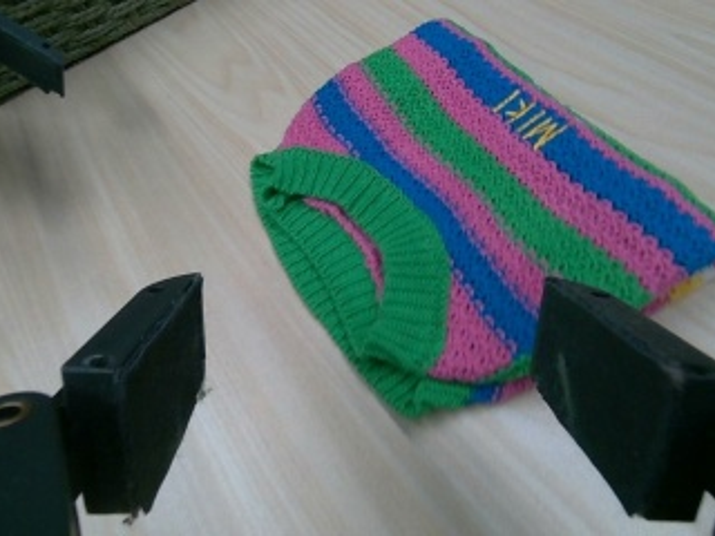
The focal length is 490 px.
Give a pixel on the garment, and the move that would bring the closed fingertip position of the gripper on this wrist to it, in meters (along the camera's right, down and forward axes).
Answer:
(483, 249), offset (0.045, -0.013, 0.067)

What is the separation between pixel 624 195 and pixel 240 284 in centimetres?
14.9

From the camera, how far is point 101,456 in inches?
2.52

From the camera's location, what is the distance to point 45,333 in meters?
0.208

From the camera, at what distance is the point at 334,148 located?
0.218m

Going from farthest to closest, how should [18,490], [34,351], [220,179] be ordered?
[220,179] > [34,351] > [18,490]

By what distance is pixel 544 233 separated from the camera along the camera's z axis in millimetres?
179

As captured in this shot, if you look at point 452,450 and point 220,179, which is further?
point 220,179

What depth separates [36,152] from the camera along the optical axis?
27.6cm

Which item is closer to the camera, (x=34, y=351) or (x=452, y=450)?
(x=452, y=450)

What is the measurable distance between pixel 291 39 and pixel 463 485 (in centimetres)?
26.2

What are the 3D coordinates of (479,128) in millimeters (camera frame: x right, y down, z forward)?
(51, -59, 208)

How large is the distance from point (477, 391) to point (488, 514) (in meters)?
0.037

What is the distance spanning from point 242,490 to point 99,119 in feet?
0.777

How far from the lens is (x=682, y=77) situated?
23.4 cm

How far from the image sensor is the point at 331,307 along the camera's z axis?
19.3 cm

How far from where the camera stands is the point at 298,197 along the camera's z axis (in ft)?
0.712

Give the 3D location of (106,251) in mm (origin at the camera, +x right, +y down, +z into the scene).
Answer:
(-123, -8, 228)
